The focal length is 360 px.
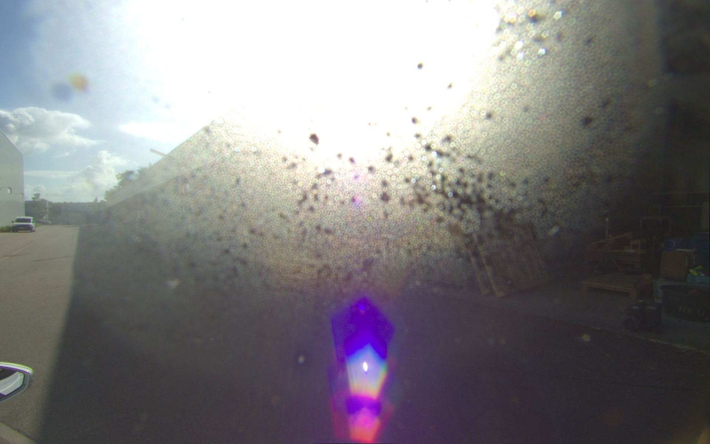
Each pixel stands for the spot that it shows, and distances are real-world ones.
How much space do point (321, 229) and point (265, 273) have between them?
4310 mm

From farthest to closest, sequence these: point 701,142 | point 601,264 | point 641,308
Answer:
point 701,142 → point 601,264 → point 641,308

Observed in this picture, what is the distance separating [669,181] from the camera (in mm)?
14950

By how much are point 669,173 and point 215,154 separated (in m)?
19.5

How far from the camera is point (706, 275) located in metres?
5.05

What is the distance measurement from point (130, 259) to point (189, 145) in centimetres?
964

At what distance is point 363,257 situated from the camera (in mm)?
9296

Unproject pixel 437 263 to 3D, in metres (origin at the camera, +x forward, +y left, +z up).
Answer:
(6.83, -1.55, -0.63)

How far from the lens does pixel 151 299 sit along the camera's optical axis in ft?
21.3

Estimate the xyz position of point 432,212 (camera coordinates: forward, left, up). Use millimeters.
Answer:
(8043, -1714, 344)

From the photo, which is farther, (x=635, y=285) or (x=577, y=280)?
(x=577, y=280)

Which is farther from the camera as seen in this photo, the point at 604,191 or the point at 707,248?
the point at 604,191

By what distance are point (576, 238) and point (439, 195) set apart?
6.16 metres

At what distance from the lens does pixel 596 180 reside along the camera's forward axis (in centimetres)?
1442

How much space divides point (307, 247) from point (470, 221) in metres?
10.2

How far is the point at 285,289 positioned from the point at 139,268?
5.62 m

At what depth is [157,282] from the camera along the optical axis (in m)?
8.08

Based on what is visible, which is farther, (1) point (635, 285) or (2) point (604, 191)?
(2) point (604, 191)

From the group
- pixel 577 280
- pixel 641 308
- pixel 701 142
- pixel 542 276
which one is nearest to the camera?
pixel 641 308

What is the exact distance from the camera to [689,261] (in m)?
5.25

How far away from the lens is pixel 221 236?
21.0m

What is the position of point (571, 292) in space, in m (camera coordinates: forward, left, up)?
(6.27, -3.74, -1.06)

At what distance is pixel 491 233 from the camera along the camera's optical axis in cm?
647
